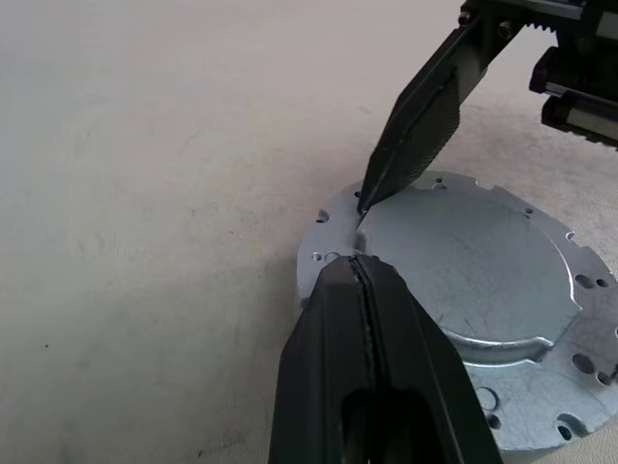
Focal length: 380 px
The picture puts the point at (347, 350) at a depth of 2.4 in.
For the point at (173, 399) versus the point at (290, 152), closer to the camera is the point at (173, 399).
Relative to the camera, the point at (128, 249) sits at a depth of 6.0 in.
